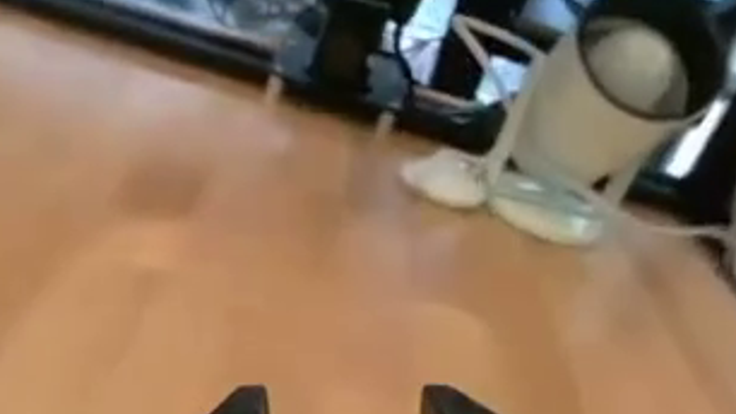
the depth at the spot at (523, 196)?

It's 75.1 centimeters away.

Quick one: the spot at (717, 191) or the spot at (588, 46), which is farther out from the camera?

The spot at (717, 191).

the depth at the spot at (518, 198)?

I'd say 74.9 centimeters.

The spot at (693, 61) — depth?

Approximately 71.6 centimeters.

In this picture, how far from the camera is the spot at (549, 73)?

71.3 centimeters or so.

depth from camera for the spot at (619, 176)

The camera is 73.8 centimeters from the spot at (619, 176).

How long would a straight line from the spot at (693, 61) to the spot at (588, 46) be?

8.9 centimeters

